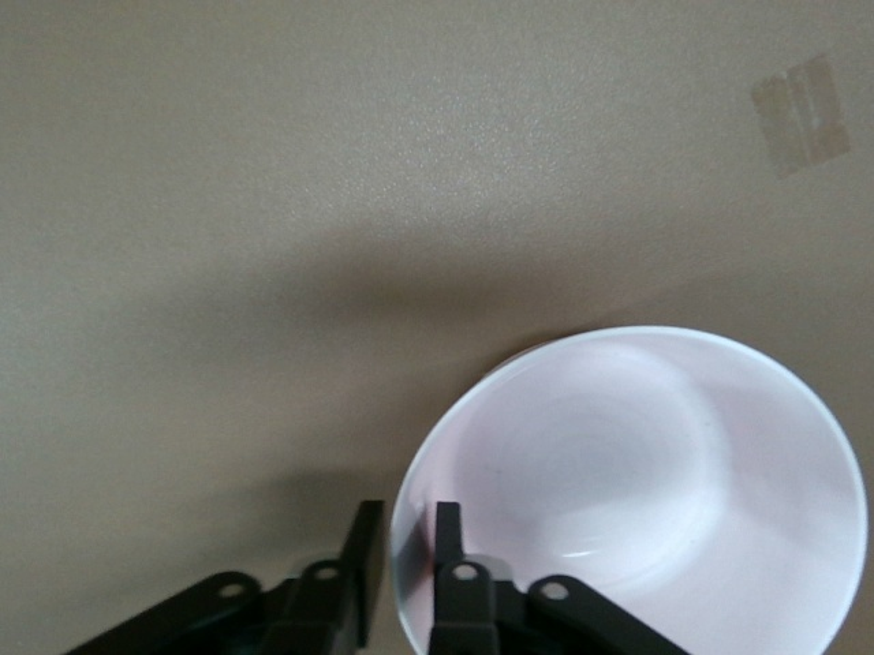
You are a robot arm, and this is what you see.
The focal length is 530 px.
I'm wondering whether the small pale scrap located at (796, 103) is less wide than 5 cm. yes
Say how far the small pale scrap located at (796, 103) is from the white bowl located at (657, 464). 11.4 cm
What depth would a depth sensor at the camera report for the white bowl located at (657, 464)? 16.2 cm
